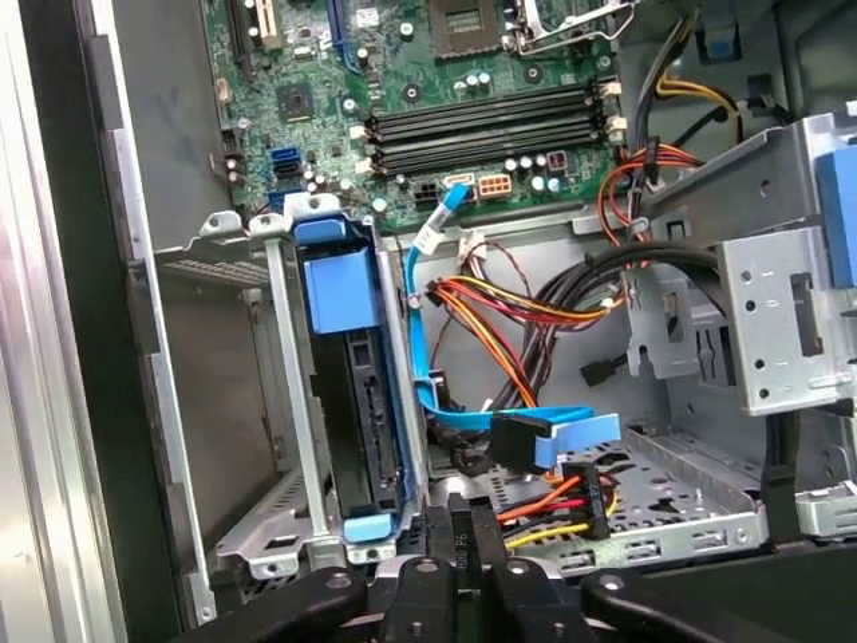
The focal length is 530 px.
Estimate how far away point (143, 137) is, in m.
0.240
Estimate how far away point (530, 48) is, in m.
0.323
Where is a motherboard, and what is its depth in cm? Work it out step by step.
Location: (379, 103)
Endpoints: (220, 115), (616, 115)
Apparent span = 616 − 220 = 396 px
Actual span ≈ 24.1 cm
Distance = focal length × actual span ÷ apparent span = 530 × 24.1 ÷ 396 = 32.3 cm
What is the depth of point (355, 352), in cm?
19.3
